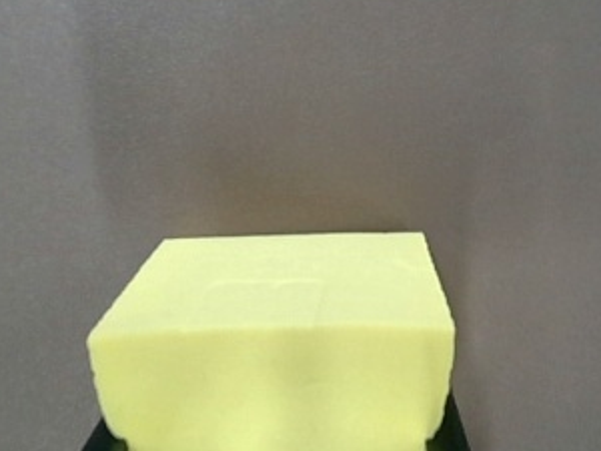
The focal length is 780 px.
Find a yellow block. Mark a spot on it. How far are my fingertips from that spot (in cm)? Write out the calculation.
Where the fingertips would meet: pixel (283, 419), depth: about 16.4 cm
Yellow block: pixel (275, 369), depth: about 12.7 cm
Ahead = object depth - fingertip depth = 12.7 - 16.4 = -3.7 cm
Right of the fingertips: about 0.1 cm
Down from the fingertips: about -2.2 cm
Total distance = sqrt(ahead^2 + right^2 + down^2) = sqrt((-3.7)^2 + 0.1^2 + (-2.2)^2) = 4.3 cm
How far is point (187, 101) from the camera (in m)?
0.184
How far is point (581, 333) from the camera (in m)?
0.194
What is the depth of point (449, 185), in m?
0.188
